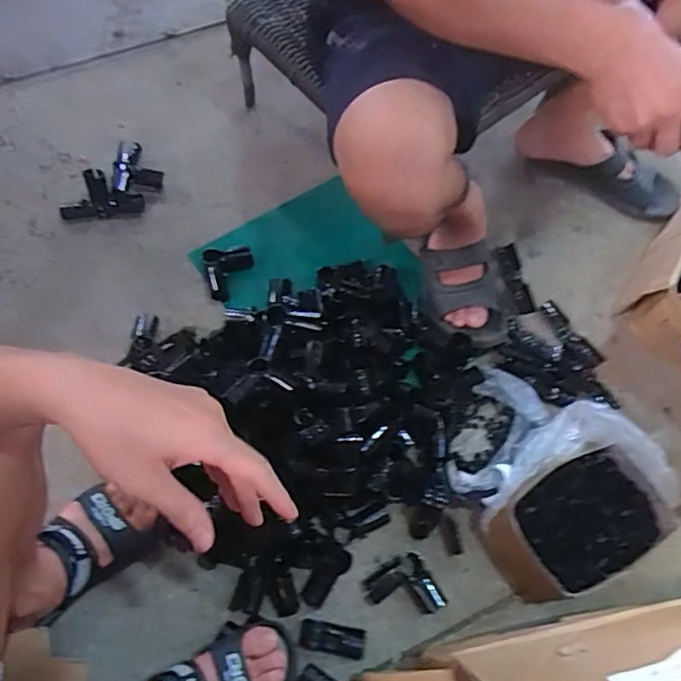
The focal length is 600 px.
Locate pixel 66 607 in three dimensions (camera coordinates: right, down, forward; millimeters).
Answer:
(-349, 341, 764)

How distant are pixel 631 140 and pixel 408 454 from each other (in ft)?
1.57

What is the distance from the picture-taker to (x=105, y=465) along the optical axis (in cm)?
36.9

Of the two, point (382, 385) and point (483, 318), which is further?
point (483, 318)

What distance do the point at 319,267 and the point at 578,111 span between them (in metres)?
0.51

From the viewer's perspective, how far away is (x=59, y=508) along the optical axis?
793 millimetres

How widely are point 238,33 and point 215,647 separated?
0.87 m

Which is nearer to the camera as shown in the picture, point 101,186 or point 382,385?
point 382,385

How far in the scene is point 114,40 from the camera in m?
1.12

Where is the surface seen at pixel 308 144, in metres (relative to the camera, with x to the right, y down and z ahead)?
(-0.057, -0.349, 1.083)

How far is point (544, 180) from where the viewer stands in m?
1.10

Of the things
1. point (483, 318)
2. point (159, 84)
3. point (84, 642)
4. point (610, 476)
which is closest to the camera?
point (84, 642)

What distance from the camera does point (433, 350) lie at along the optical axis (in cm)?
90.5

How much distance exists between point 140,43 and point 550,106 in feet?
2.48

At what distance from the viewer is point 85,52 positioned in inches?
43.62

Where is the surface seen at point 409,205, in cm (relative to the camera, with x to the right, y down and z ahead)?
(6.9, -13.6, 61.2)

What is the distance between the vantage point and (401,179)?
59.5 cm

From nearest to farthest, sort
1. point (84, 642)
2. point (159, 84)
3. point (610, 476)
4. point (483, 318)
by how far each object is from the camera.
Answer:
point (84, 642) → point (610, 476) → point (483, 318) → point (159, 84)

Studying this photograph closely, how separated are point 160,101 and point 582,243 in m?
0.79

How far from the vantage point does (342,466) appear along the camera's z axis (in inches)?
30.29

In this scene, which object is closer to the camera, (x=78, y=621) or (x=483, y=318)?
(x=78, y=621)

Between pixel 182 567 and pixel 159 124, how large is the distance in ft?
2.43

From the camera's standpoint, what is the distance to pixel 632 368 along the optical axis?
0.97 m
